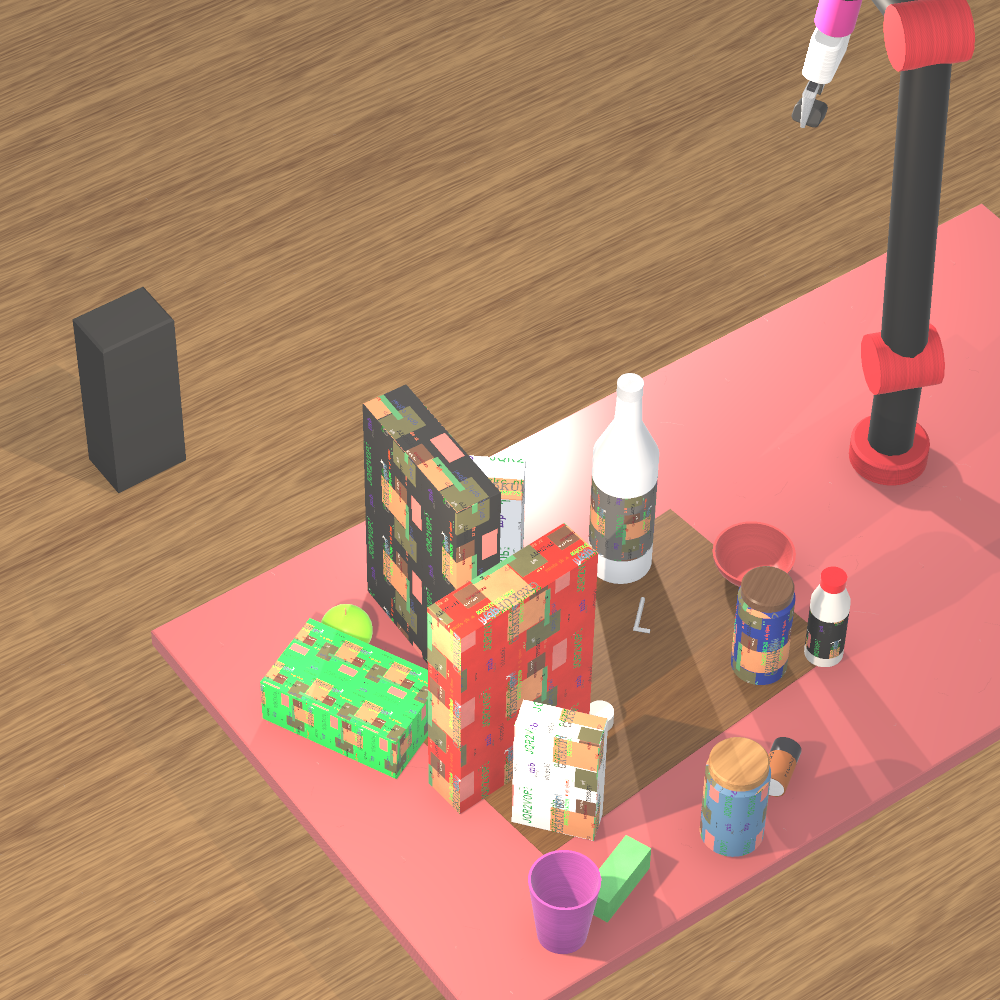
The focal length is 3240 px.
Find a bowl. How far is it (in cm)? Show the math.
Position in the image: (752, 550)
Endpoints: (714, 561), (790, 541)
Size in the image = √((790 - 714)² + (561 - 541)²) = 79 px
Physical size ≈ 9.4 cm
Depth = focal length × physical size / size in the image = 3240 × 9.4 / 79 = 385.5 cm
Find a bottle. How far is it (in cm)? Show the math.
Position in the image: (624, 489)
Endpoints: (592, 476), (657, 480)
Size in the image = √((657 - 592)² + (480 - 476)²) = 65 px
Physical size ≈ 7.4 cm
Depth = focal length × physical size / size in the image = 3240 × 7.4 / 65 = 368.9 cm
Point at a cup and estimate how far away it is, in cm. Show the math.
Position in the image: (563, 899)
Endpoints: (564, 850), (564, 953)
Size in the image = 953 - 850 = 103 px
Physical size ≈ 11.2 cm
Depth = focal length × physical size / size in the image = 3240 × 11.2 / 103 = 352.3 cm
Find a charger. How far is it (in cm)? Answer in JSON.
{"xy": [813, 115], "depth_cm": 400.9}
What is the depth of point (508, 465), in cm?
371.5
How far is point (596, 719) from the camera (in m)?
3.46
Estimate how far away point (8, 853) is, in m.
4.63
